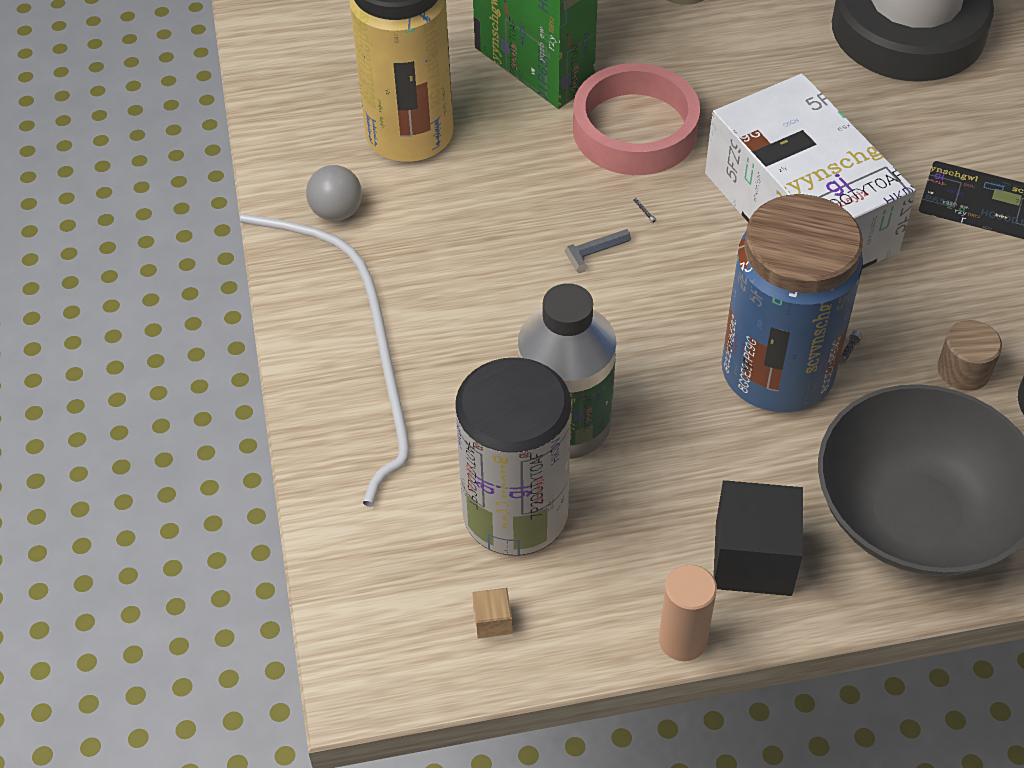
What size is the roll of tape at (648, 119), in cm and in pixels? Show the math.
True size ≈ 9.1 cm
Opposite edges: (573, 119), (698, 119)
Size in pixels = 698 - 573 = 125 px
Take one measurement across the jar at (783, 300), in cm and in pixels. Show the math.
True size ≈ 7.2 cm
Opposite edges: (733, 288), (849, 317)
Size in pixels = sqrt((849 - 733)^2 + (317 - 288)^2) = 120 px
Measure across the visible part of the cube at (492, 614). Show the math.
True size ≈ 2.7 cm
Opposite edges: (489, 590), (495, 635)
Size in pixels = sqrt((495 - 489)^2 + (635 - 590)^2) = 45 px
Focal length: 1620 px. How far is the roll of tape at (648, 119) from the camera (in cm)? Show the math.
Distance = focal length * true size / size in pixels = 1620 * 9.1 / 125 = 117.9 cm
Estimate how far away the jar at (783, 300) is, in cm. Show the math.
Distance = focal length * true size / size in pixels = 1620 * 7.2 / 120 = 97.2 cm
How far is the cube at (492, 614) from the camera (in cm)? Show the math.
Distance = focal length * true size / size in pixels = 1620 * 2.7 / 45 = 97.2 cm
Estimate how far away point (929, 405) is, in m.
1.02
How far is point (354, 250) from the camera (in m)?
1.14
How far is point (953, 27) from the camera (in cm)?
122.9
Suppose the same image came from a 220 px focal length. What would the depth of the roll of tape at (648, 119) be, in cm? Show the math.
Distance = focal length * true size / size in pixels = 220 * 9.1 / 125 = 16.0 cm
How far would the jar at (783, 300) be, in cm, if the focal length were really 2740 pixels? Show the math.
Distance = focal length * true size / size in pixels = 2740 * 7.2 / 120 = 164.4 cm
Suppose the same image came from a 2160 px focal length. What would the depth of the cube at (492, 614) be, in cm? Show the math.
Distance = focal length * true size / size in pixels = 2160 * 2.7 / 45 = 129.6 cm
